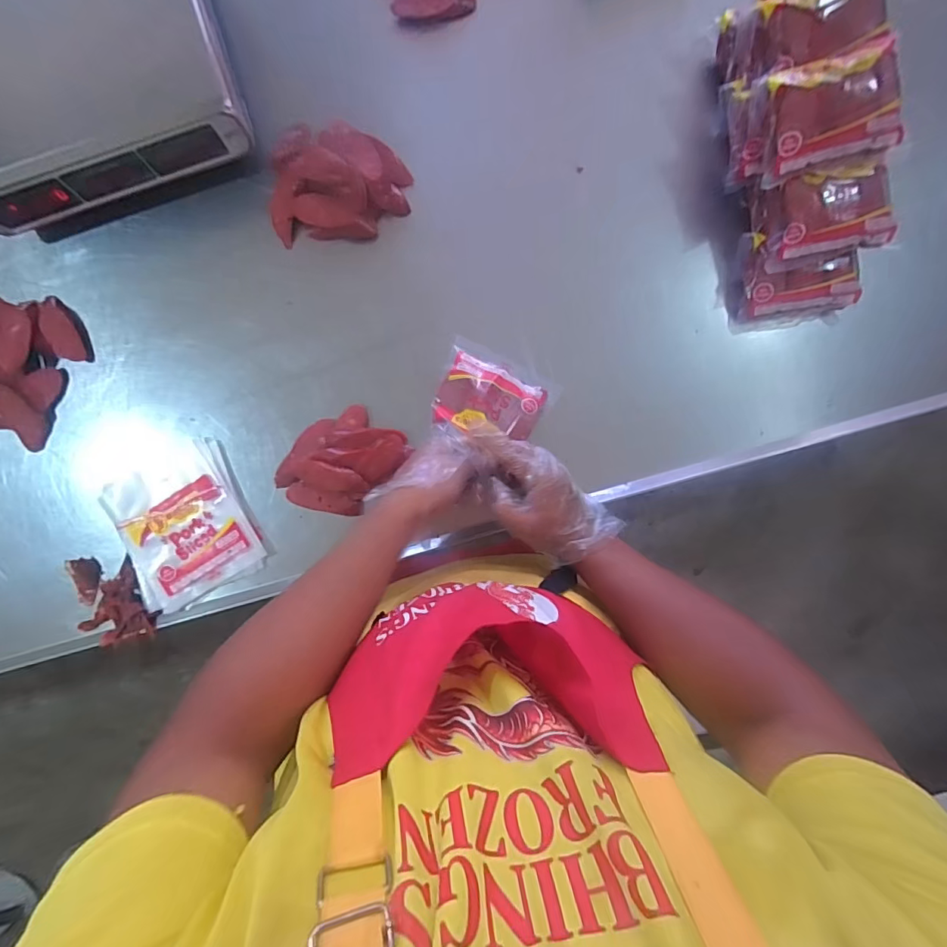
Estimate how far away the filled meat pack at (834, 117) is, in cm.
50.2
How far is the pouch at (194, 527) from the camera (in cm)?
63.6
